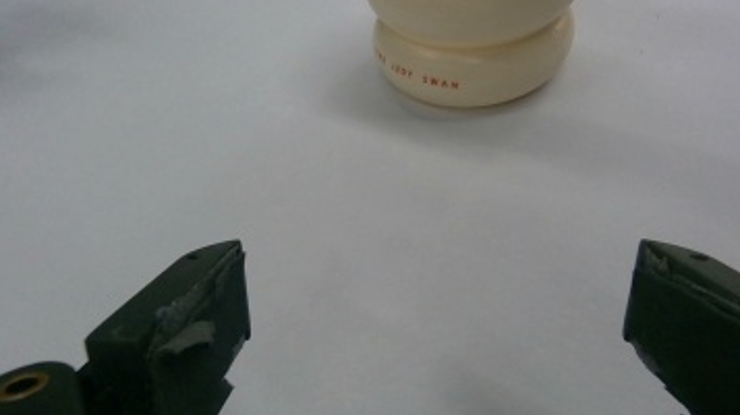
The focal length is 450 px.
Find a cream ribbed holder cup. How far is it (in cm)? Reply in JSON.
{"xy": [471, 48], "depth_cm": 19.9}
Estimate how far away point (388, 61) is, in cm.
22.3
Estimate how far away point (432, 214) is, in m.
0.190
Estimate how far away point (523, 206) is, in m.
0.187
